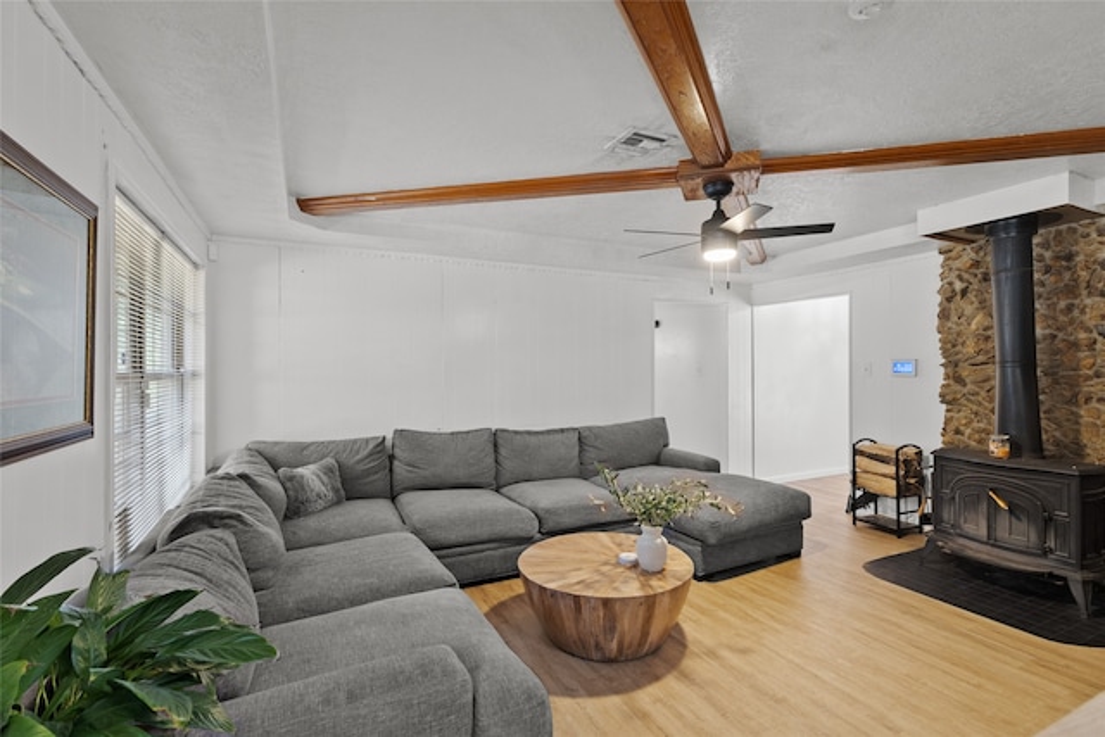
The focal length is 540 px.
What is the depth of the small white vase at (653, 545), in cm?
274.6
